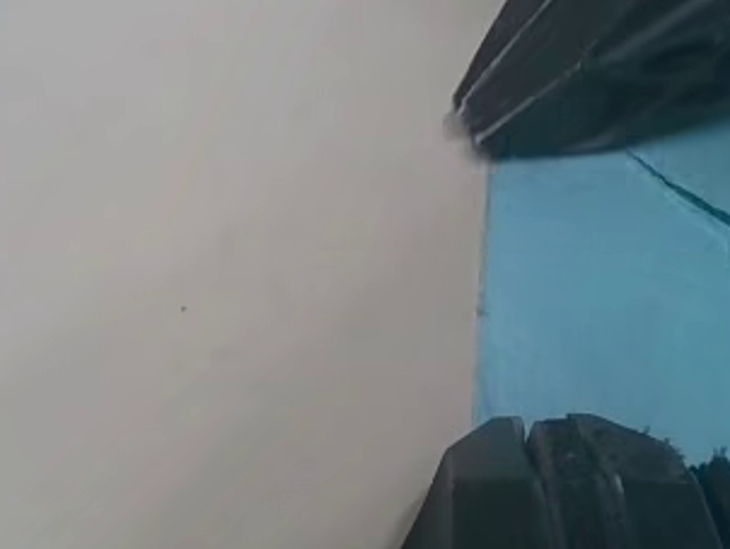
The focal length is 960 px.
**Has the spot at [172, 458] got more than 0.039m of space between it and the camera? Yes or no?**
yes

